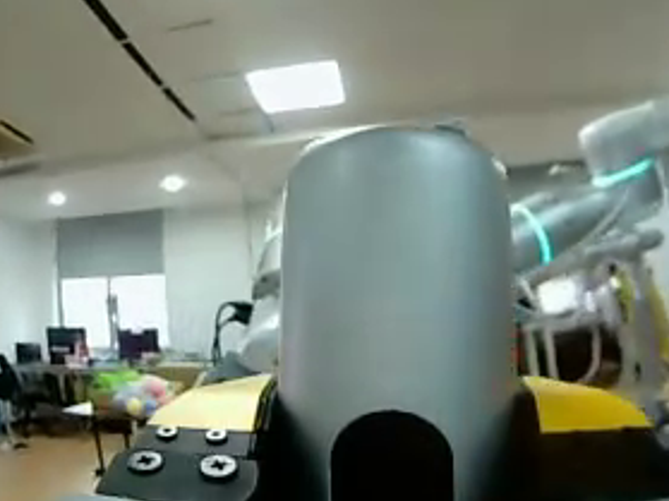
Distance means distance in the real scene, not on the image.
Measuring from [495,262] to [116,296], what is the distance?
5.733m

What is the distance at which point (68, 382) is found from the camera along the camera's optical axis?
14.766 ft

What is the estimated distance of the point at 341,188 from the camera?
0.094m

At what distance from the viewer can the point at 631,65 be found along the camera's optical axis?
3.313 metres

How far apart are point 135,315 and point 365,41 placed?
152.61 inches

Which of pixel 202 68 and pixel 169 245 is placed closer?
pixel 202 68

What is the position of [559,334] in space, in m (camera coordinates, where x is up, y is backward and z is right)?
(-0.875, -4.540, 2.131)

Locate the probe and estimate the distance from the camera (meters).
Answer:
[396, 363], 0.086 meters

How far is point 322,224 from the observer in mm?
95

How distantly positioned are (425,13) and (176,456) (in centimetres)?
291.9

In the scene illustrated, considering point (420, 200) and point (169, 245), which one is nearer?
point (420, 200)

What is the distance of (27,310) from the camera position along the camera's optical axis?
499.4cm

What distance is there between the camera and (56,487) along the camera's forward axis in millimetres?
2809

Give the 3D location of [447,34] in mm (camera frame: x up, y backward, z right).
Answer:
(1306, -2834, 671)

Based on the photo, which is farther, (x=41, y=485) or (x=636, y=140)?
(x=41, y=485)

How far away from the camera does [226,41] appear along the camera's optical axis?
8.878 ft

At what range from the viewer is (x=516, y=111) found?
4026mm
